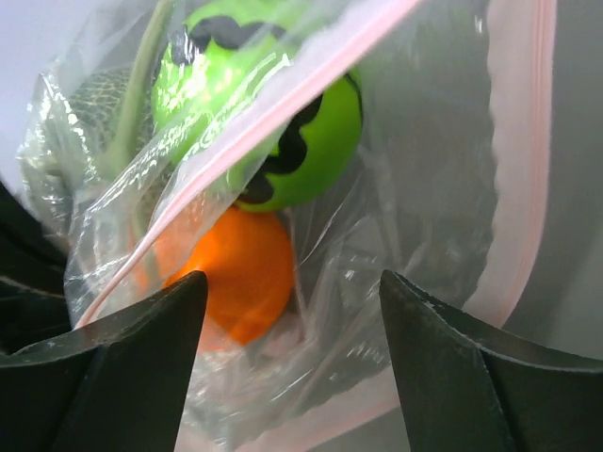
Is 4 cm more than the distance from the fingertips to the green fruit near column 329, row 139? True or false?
false
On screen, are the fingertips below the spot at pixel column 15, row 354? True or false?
false
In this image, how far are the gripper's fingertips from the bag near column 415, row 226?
roughly 7.5 cm
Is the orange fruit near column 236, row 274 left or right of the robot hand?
left
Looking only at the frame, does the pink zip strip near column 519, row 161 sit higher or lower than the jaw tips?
higher
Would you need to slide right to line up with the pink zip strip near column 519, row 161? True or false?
true
